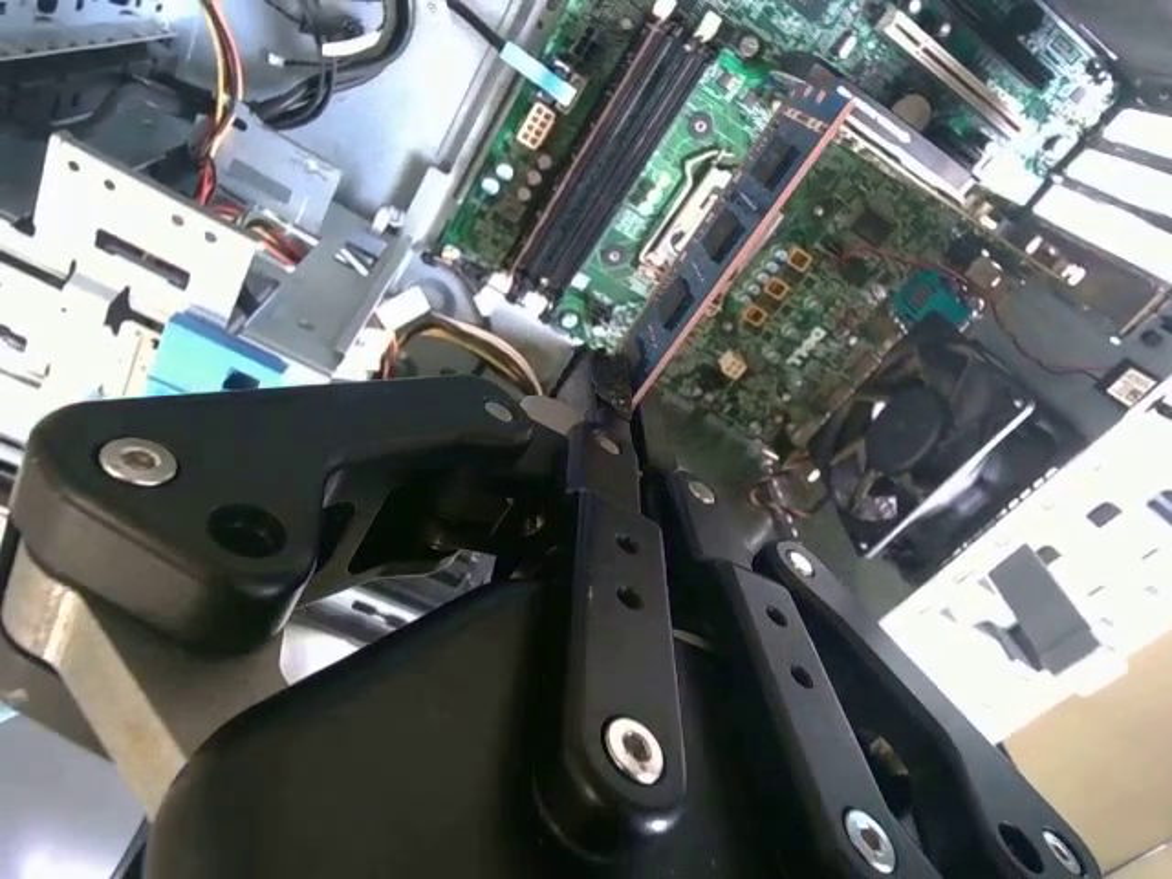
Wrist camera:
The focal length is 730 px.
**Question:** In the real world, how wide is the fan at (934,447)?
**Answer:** About 9.3 centimeters.

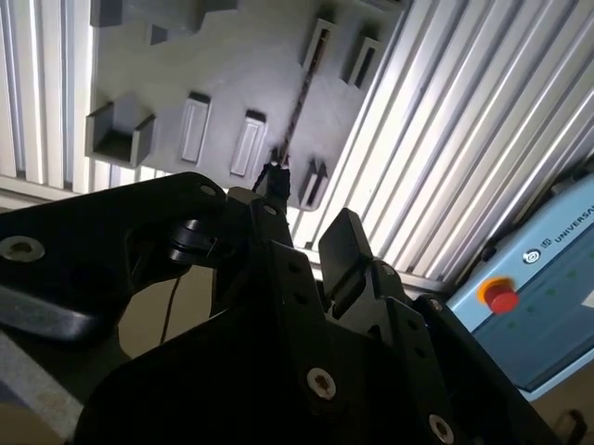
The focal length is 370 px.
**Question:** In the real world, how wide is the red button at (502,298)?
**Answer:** About 2.8 centimeters.

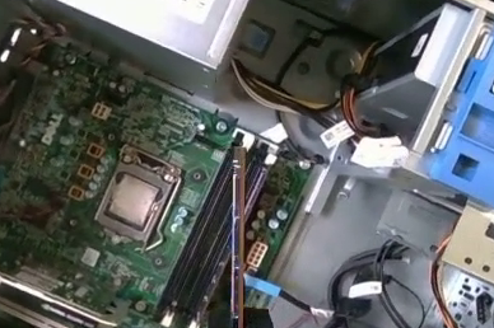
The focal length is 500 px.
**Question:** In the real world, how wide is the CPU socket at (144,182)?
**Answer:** About 4.9 centimeters.

